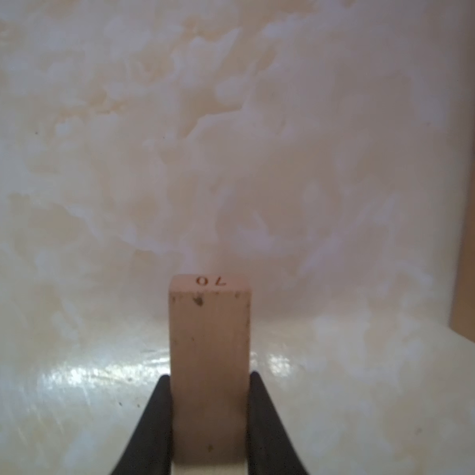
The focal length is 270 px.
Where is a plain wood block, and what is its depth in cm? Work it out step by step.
Pixel: (209, 301)
Edges: (171, 369), (249, 369)
Apparent size = 249 - 171 = 78 px
Physical size: about 2.4 cm
Depth = focal length * physical size / apparent size = 270 * 2.4 / 78 = 8.3 cm
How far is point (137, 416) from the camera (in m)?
0.13
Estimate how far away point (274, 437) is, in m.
0.07
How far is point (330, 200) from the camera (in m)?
0.12
